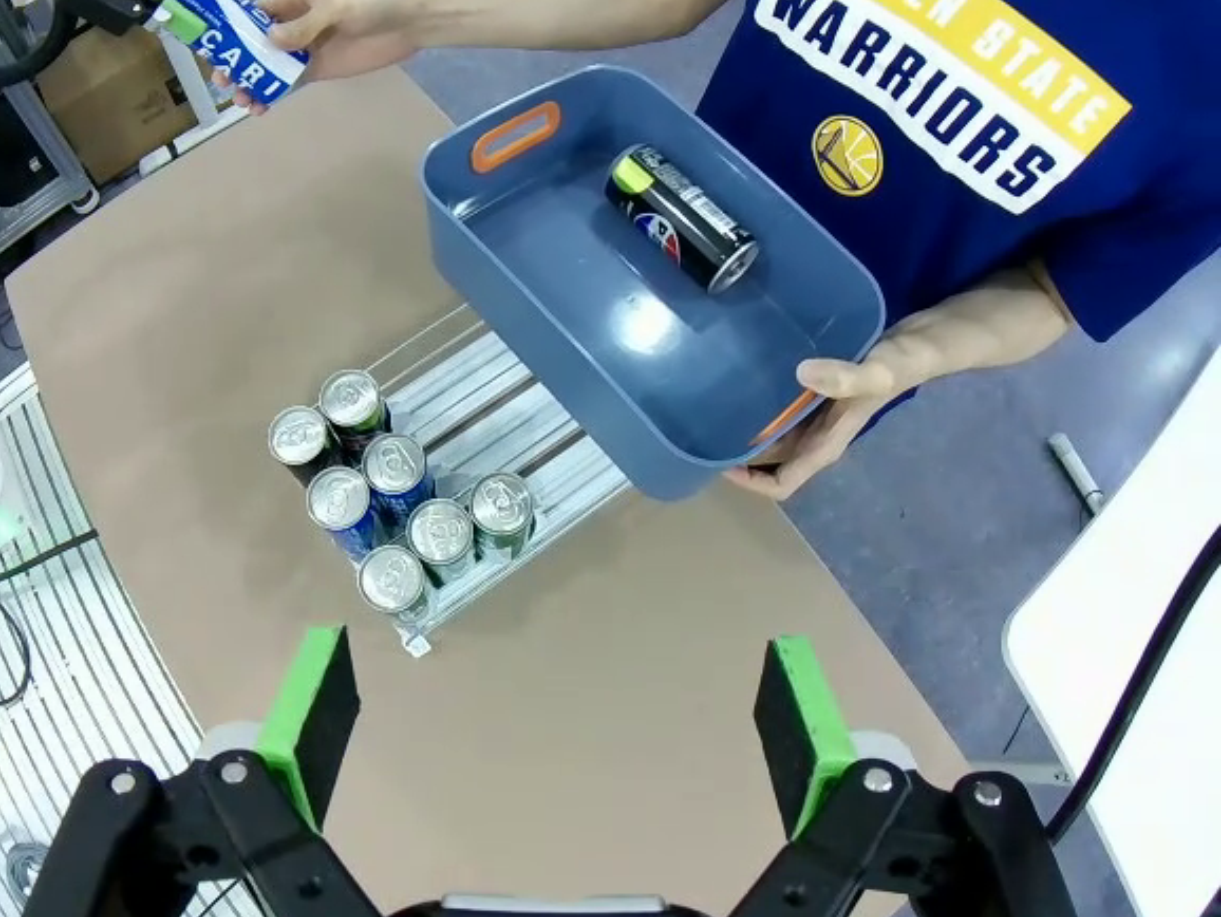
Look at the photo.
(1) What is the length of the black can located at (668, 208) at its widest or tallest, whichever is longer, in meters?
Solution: 0.120 m
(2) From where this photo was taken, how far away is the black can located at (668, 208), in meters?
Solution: 0.508 m
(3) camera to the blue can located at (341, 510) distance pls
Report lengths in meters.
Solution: 0.583 m
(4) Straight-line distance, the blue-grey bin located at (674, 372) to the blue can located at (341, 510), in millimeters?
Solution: 278 mm
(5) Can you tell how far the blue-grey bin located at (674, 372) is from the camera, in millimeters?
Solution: 518 mm
